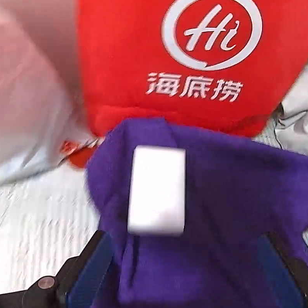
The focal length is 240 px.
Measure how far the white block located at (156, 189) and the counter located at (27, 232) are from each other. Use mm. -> 144 millimeters.
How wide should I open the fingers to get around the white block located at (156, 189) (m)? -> 0.051 meters.
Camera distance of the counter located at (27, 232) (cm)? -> 19.8 centimeters.
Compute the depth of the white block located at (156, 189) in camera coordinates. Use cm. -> 21.6 centimeters.
